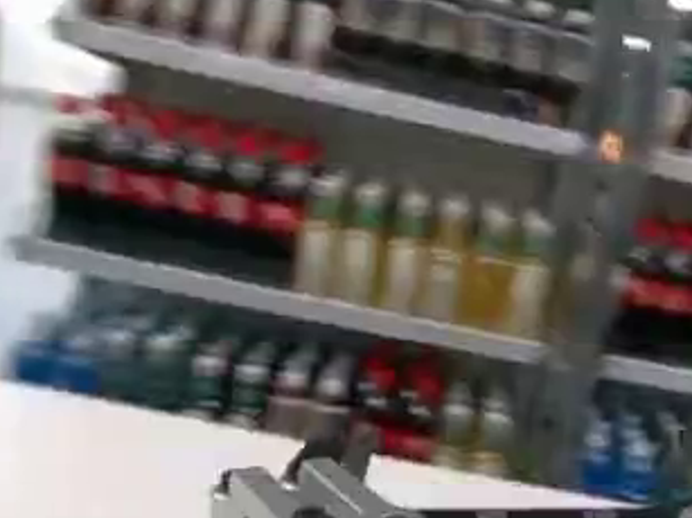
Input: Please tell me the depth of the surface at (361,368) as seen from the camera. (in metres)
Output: 1.39 m
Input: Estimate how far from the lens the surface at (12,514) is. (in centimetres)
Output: 43 cm
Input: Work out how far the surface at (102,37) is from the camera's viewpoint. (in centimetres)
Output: 128 cm
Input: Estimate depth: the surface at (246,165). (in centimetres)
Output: 128 cm
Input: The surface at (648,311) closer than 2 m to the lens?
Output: yes
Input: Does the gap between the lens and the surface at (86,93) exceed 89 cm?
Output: yes
